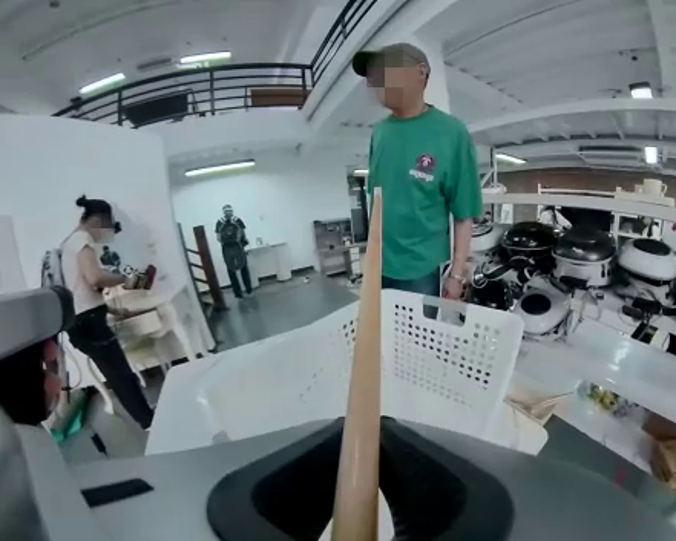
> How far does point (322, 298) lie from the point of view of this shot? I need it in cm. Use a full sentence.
The camera is separated from point (322, 298) by 338.4cm.
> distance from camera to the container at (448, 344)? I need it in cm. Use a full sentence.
The container at (448, 344) is at a depth of 33.9cm.
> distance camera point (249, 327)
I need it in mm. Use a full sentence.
The range from the camera to point (249, 327) is 2626mm.
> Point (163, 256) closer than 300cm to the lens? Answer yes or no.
Yes.
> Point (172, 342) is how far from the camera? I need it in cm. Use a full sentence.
The distance from the camera to point (172, 342) is 172.0cm.
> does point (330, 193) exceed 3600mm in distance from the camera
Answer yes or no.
Yes.
